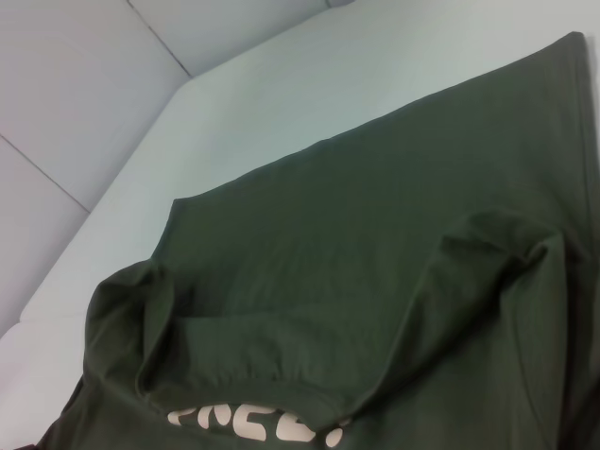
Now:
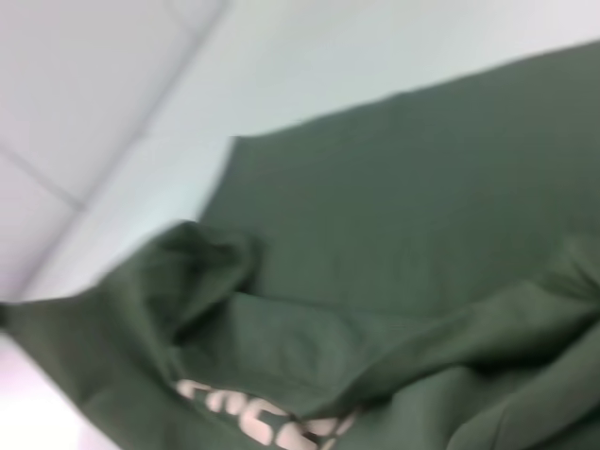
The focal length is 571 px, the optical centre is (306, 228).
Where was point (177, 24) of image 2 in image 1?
[64, 190]
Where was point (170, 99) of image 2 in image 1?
[53, 274]
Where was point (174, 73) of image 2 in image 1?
[61, 241]
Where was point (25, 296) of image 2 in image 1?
out of view
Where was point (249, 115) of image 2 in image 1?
hidden
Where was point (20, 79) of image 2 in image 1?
out of view
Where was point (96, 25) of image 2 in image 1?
out of view
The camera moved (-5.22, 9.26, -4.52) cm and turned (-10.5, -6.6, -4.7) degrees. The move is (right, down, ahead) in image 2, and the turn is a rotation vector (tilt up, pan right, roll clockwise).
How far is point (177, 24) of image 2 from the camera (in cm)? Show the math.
In image 1: (64, 190)
Lens distortion: small
With the camera's turn undone = (64, 190) rotated by (10.5, 6.6, 4.7) degrees = (140, 69)
Shift in y = 69 − 24 = 45 px
Pixels from centre = 69 − 228 = -159 px
Depth = (focal length × move down − pixels from centre × move ahead) ÷ shift = (571 × 9.26 − (-159) × (-4.52)) ÷ 45 = (5287.46 − 718.68) ÷ 45 = 4568.78 ÷ 45 = 101.5 cm
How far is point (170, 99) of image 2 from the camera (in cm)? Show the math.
In image 1: (53, 274)
Lens distortion: small
With the camera's turn undone = (53, 274) rotated by (10.5, 6.6, 4.7) degrees = (129, 152)
Shift in y = 152 − 99 = 53 px
Pixels from centre = 152 − 228 = -76 px
Depth = (focal length × move down − pixels from centre × move ahead) ÷ shift = (571 × 9.26 − (-76) × (-4.52)) ÷ 53 = (5287.46 − 343.52) ÷ 53 = 4943.94 ÷ 53 = 93.3 cm
